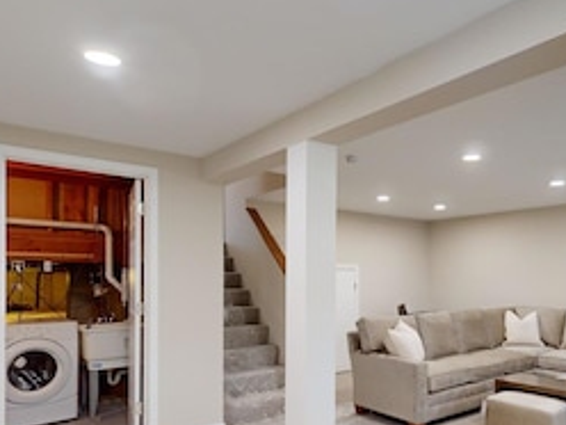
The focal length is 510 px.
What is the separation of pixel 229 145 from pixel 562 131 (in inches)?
92.0

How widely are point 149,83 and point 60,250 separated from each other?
3.46m

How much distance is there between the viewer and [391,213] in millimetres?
7423

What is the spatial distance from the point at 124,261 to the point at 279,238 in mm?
1821

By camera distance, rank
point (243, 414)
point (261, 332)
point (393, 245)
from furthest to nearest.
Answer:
point (393, 245) > point (261, 332) > point (243, 414)

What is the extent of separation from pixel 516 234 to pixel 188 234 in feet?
15.4

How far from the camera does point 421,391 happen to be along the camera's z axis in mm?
4111

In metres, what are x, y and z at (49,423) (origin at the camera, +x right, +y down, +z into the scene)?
(-2.08, 1.99, 4.96)

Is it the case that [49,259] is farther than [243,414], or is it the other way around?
[49,259]

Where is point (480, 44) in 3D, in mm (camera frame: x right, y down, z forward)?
(774, -630, 1927)

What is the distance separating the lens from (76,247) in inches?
230

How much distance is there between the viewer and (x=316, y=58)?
95.2 inches

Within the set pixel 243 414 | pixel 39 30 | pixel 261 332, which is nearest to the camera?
pixel 39 30

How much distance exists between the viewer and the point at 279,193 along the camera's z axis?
20.4ft

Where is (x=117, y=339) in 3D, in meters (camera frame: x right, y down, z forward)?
(-1.55, 1.29, 5.28)

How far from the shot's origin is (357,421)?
14.7ft

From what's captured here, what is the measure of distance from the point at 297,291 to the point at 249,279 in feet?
10.9

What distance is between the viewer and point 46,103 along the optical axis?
328 cm

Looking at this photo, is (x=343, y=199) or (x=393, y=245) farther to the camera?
(x=393, y=245)

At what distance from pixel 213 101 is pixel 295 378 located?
1627 mm

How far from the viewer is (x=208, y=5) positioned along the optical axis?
2.09 meters

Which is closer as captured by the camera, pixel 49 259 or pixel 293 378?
pixel 293 378

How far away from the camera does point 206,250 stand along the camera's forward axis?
430cm
